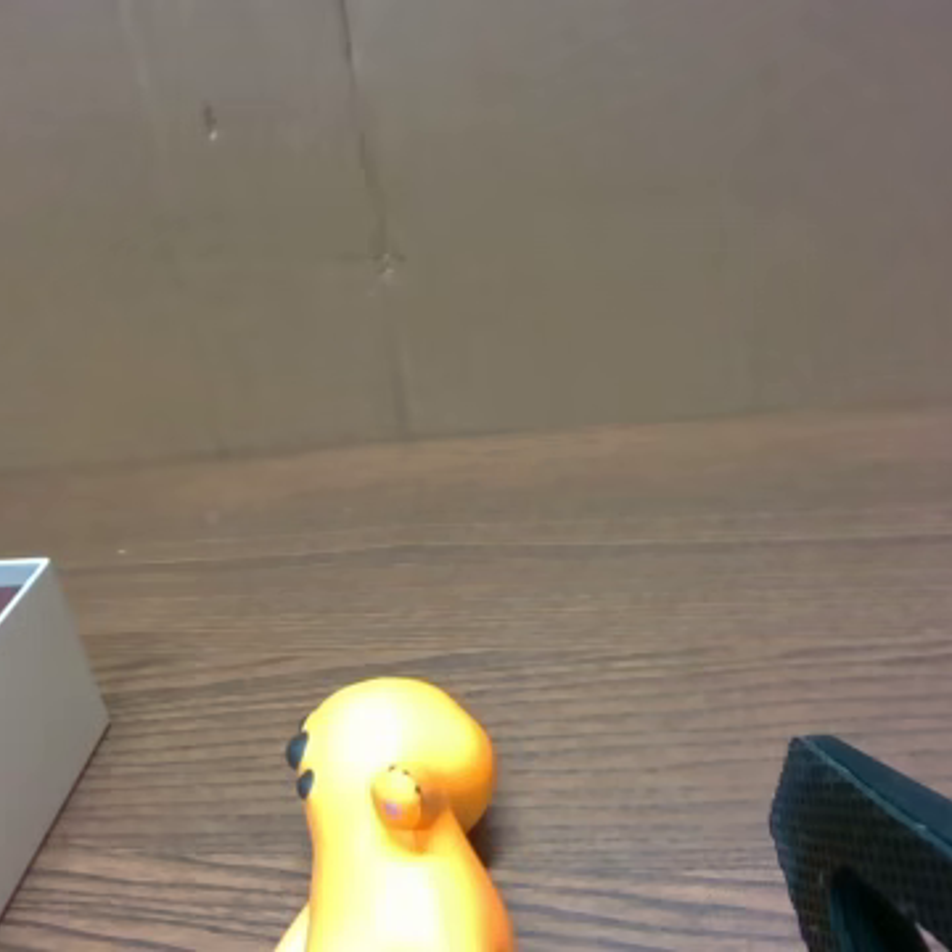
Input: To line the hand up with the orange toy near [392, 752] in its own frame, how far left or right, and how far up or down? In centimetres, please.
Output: 1.1 cm to the right; 12.6 cm down.
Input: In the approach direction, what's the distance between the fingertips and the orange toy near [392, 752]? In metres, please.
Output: 0.143 m.
